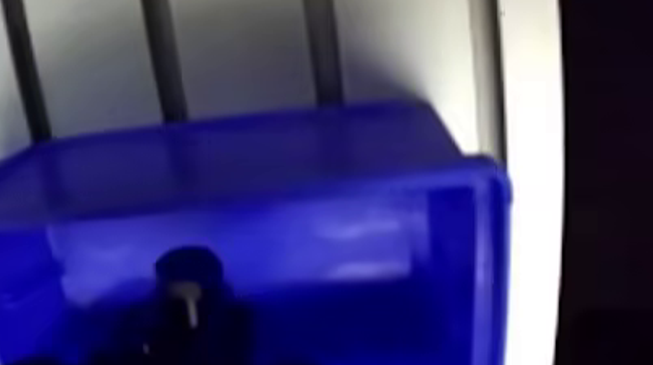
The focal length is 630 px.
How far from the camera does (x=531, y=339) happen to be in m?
0.222

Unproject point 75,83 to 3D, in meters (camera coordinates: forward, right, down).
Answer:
(0.193, -0.082, -0.034)

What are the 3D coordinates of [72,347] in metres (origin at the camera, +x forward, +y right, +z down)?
(0.217, -0.097, 0.062)

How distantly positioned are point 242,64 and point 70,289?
0.106 meters

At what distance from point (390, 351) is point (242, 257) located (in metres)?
0.062

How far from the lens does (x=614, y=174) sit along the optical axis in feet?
3.797

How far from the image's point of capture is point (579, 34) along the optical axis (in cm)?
106.7

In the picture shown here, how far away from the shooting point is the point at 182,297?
161 millimetres

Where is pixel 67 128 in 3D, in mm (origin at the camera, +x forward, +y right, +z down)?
(198, -87, -20)

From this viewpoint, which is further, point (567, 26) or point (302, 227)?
point (567, 26)

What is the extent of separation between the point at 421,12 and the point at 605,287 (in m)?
1.229

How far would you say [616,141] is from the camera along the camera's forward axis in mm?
1135

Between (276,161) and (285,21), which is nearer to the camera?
(276,161)

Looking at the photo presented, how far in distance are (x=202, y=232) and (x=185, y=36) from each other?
0.066 metres

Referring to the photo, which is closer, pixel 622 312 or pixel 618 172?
pixel 618 172

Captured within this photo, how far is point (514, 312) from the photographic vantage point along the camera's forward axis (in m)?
0.218

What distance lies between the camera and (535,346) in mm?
223

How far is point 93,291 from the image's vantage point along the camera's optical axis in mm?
216

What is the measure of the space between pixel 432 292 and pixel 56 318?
13.7 centimetres

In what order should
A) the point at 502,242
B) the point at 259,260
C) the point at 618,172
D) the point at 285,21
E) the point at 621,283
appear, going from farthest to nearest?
the point at 621,283 > the point at 618,172 > the point at 259,260 > the point at 285,21 > the point at 502,242

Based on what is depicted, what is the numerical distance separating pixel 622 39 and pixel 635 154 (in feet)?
0.772

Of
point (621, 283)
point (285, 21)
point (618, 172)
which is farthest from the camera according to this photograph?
point (621, 283)

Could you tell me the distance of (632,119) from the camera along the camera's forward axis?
3.678 feet
